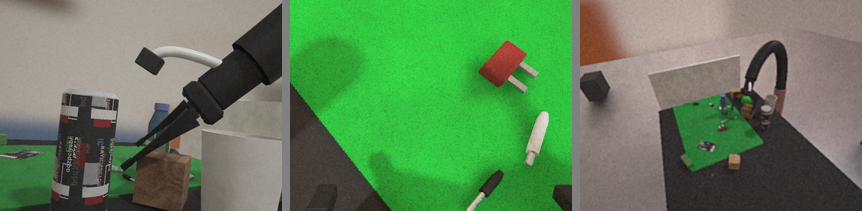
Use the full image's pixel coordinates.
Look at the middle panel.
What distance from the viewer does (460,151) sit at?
0.186m

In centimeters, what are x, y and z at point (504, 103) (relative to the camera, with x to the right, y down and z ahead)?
(6.2, -0.2, 21.5)

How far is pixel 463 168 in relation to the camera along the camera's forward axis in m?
0.181

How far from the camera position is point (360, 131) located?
172 millimetres

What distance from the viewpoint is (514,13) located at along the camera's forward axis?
0.271m

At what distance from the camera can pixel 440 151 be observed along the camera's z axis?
182 millimetres

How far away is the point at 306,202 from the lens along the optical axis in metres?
0.147

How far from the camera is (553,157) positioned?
204mm

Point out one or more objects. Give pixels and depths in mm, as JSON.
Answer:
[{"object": "charger", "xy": [506, 66], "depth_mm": 214}, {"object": "plug", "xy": [536, 138], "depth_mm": 198}]

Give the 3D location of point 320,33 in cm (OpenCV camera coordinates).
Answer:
(-10.0, -6.5, 19.9)

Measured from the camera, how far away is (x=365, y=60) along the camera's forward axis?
0.652 ft
